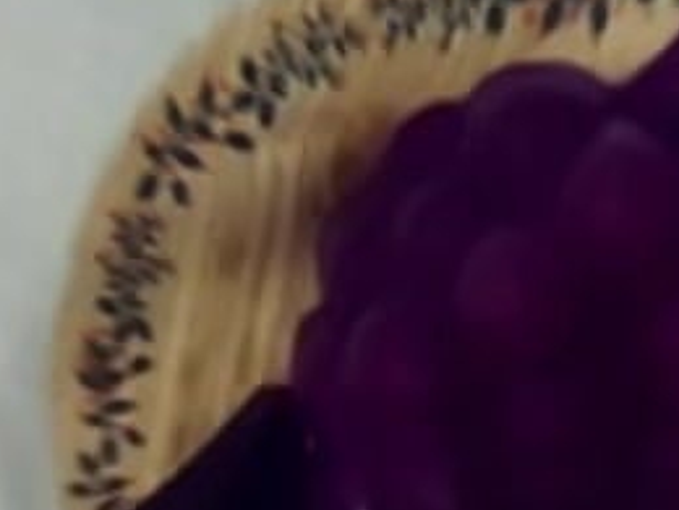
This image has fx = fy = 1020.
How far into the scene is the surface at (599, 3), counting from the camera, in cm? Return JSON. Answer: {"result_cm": 24.0}
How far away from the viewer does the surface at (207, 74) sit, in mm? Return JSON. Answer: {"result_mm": 284}
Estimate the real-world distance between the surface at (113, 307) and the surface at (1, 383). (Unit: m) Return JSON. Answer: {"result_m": 0.072}
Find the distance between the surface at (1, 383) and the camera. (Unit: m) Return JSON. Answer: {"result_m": 0.349}
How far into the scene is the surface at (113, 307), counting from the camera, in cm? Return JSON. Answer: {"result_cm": 31.0}
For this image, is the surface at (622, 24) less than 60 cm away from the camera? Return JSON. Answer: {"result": true}
